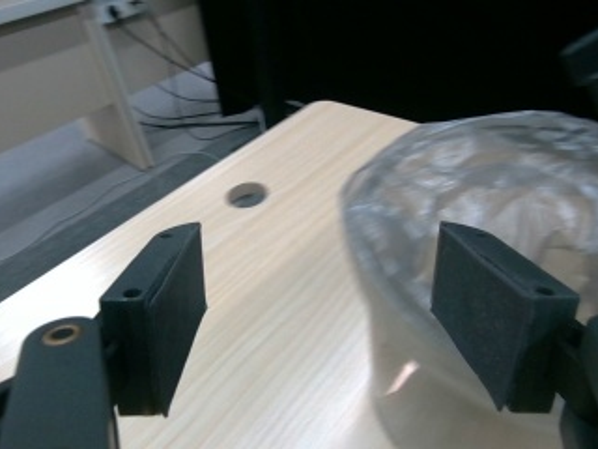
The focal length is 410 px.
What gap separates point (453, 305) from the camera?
0.320ft

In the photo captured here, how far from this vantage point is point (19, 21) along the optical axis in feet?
4.075

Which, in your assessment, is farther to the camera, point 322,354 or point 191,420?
point 322,354

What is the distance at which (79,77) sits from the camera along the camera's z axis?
144.8 cm

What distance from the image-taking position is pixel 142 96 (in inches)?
91.93

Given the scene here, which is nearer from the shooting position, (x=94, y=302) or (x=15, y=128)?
(x=94, y=302)

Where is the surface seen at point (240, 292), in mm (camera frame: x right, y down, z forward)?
(-54, 63, 371)

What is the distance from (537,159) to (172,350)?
0.623 feet

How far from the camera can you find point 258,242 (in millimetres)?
421

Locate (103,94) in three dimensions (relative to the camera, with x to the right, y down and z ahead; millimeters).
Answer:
(-754, -502, 1541)

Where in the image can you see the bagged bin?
[537, 197]

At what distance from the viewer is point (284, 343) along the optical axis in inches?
12.95

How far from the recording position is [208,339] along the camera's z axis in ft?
1.106

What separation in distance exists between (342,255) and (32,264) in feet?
4.688

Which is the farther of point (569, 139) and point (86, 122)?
point (86, 122)

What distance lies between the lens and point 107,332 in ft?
0.223

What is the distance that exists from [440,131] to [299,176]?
291mm

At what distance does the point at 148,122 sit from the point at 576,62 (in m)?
2.160
